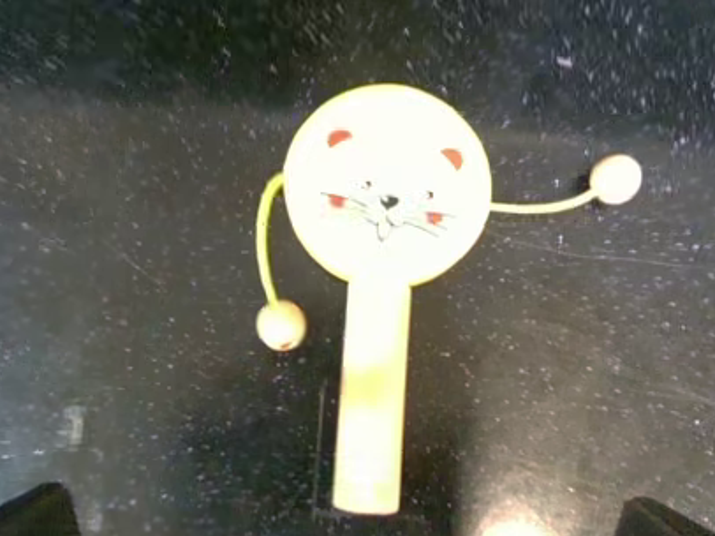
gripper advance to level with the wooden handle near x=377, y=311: 4.7 cm.
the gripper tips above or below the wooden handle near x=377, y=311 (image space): Below.
